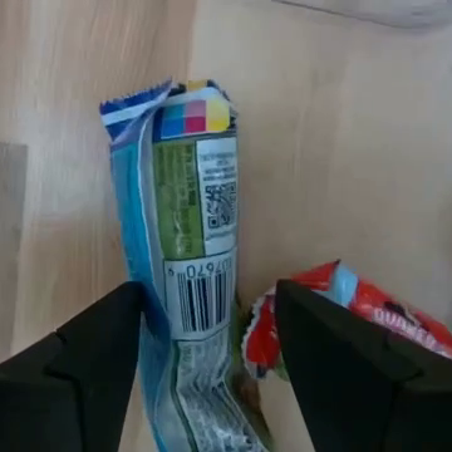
[request] Would sliding the blue bar seen at (190,251) rightward in the image start closing the horizontal gap to the red bar seen at (407,323)?
[reply] Yes
[request] If the blue bar seen at (190,251) drifted to the right in the image, would it gain clearance from the red bar seen at (407,323)?
[reply] No
